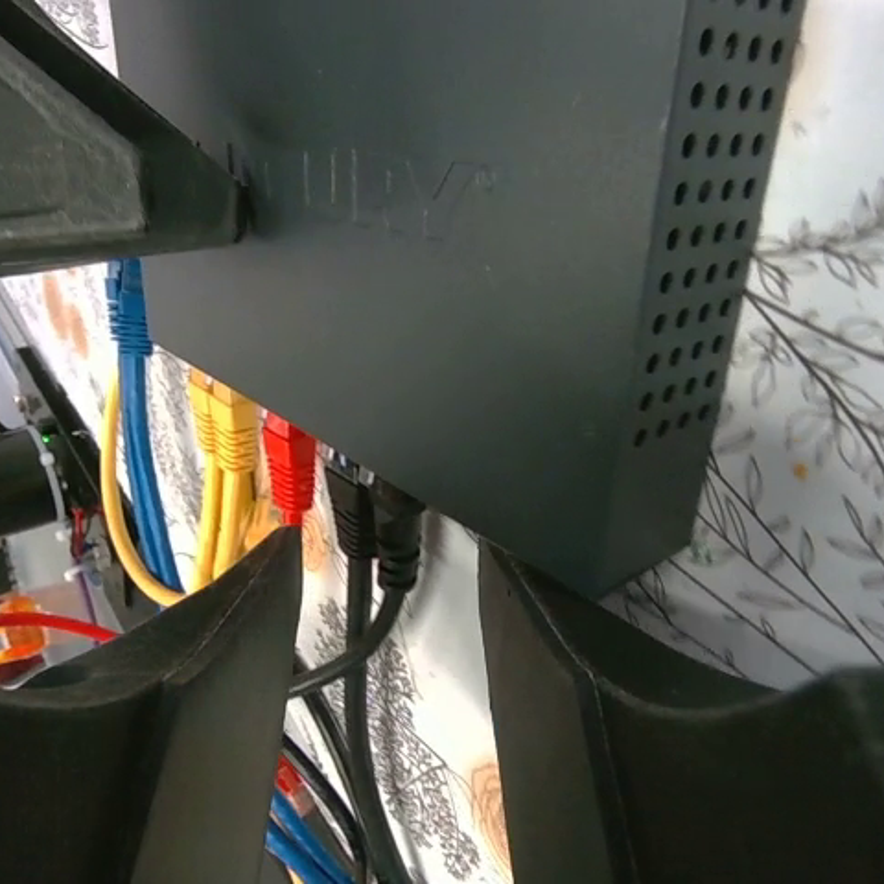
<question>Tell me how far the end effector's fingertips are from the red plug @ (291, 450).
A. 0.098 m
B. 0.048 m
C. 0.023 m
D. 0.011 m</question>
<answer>B. 0.048 m</answer>
